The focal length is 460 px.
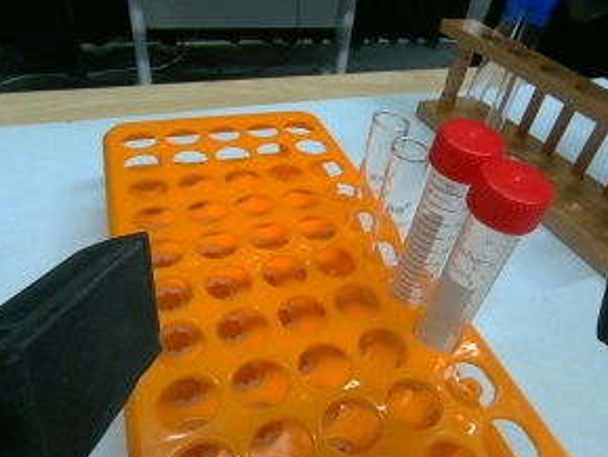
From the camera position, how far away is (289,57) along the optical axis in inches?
83.08

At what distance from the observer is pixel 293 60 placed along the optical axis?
2.103 m

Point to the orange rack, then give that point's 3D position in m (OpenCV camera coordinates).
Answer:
(236, 297), at (-0.025, 0.026, 0.173)

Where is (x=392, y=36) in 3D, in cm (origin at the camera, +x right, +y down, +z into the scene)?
(47.7, -102.9, 243.7)

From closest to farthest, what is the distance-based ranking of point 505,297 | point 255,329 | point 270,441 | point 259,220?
point 270,441
point 255,329
point 259,220
point 505,297

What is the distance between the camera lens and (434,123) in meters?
0.393

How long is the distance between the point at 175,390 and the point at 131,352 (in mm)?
71

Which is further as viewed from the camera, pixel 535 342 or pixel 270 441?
pixel 535 342

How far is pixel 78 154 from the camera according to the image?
319 millimetres

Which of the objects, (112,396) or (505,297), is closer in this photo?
(112,396)

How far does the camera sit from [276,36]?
7.204ft

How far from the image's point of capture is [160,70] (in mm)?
1847

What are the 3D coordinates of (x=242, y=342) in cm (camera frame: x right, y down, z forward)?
(-2.2, 4.1, 16.6)

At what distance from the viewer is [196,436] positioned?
0.433 ft

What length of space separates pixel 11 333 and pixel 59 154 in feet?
0.965

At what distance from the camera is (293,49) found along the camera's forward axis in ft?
7.176

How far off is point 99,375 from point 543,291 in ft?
0.834

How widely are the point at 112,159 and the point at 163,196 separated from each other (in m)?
0.042
